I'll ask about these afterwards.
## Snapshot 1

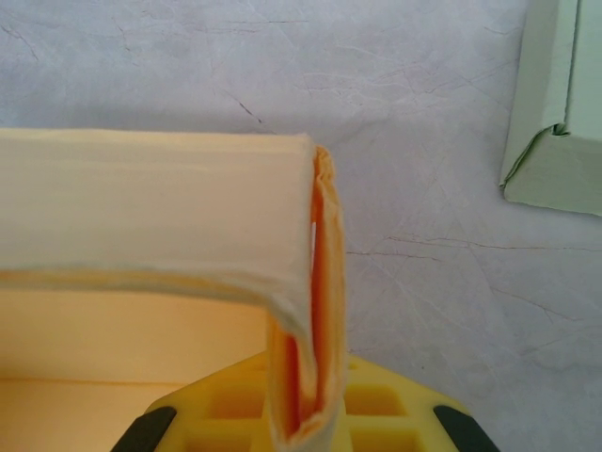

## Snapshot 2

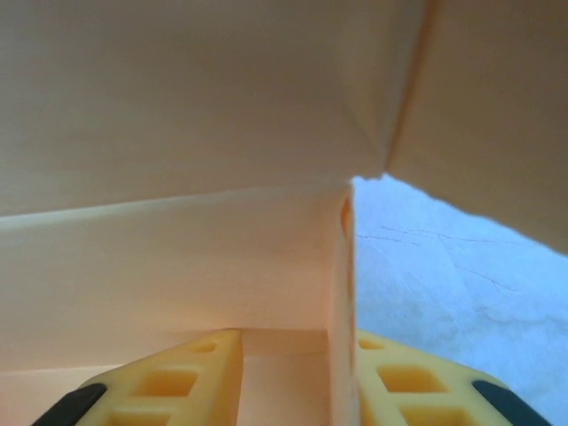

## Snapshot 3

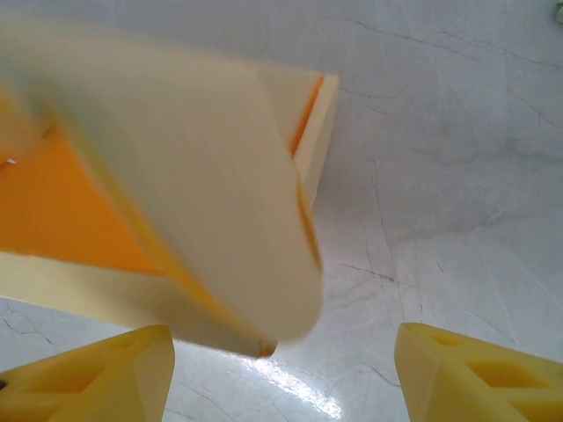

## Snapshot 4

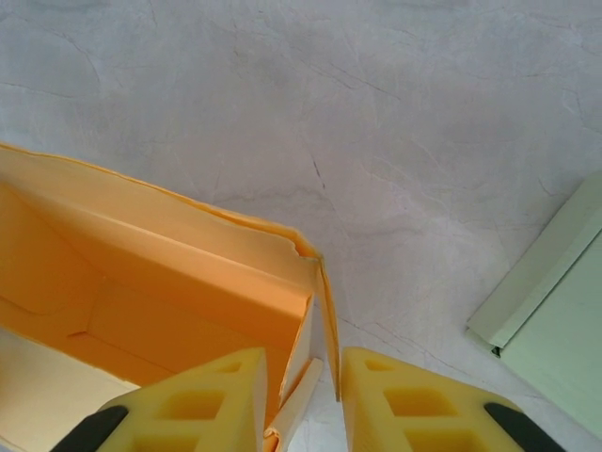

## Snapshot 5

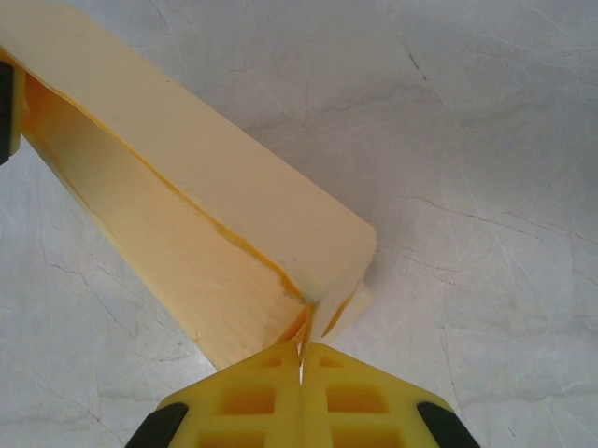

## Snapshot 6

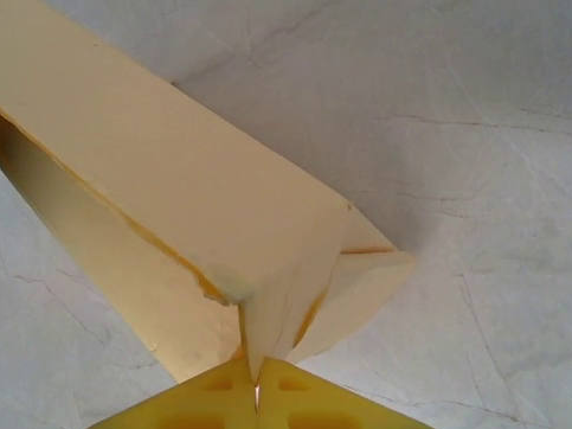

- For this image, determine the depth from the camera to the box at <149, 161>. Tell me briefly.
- Around 9.7 cm.
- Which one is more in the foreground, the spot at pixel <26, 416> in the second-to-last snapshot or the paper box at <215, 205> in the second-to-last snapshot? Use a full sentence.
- Pretty sure it's the paper box at <215, 205> in the second-to-last snapshot.
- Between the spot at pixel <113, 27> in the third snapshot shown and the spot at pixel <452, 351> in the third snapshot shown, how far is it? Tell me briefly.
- The distance is about 21.2 cm.
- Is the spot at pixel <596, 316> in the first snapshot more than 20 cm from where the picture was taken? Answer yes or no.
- No
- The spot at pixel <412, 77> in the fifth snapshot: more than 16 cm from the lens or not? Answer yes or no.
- Yes
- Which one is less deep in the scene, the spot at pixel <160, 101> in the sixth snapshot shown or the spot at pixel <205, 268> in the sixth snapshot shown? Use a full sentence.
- The spot at pixel <205, 268> in the sixth snapshot shown is closer to the camera.
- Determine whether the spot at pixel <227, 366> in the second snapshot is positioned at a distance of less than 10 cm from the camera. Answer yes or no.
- Yes
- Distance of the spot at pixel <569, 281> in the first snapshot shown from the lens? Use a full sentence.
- The spot at pixel <569, 281> in the first snapshot shown sits about 12.7 cm away.
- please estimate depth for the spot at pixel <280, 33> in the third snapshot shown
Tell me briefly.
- The depth is 17.1 cm.
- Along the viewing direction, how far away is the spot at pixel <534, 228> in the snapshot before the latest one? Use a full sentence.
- The spot at pixel <534, 228> in the snapshot before the latest one sits about 18.1 cm away.
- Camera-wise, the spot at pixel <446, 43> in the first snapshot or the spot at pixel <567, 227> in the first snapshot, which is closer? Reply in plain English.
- The spot at pixel <567, 227> in the first snapshot, I think.
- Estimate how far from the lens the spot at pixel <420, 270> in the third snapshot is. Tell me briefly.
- 16.6 cm or so.
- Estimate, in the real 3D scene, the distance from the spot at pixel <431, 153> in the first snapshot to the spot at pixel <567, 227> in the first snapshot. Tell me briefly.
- My estimate is 5.6 cm.
